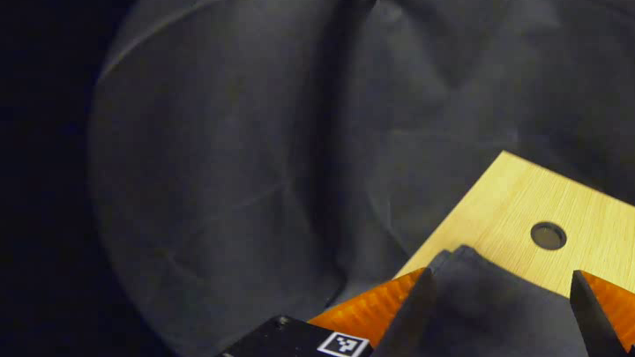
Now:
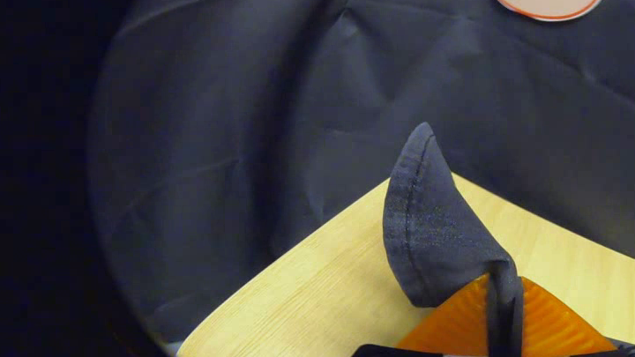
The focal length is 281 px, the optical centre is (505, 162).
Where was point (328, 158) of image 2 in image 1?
[394, 160]
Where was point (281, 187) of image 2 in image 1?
[345, 198]
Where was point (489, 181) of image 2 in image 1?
[587, 175]
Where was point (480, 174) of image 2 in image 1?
[575, 169]
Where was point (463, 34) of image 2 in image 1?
[537, 5]
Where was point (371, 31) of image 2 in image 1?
[419, 12]
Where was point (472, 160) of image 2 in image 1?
[562, 151]
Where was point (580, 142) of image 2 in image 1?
out of view
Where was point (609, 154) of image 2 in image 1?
out of view
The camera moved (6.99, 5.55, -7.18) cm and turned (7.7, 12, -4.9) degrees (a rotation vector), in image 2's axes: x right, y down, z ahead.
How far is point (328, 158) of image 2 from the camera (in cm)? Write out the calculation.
Same point in image 1: (394, 160)
Lens distortion: too large to triangulate
Depth ≈ 59.8 cm
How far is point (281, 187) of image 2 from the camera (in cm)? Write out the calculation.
Same point in image 1: (345, 198)
Lens distortion: too large to triangulate
Depth ≈ 52.2 cm
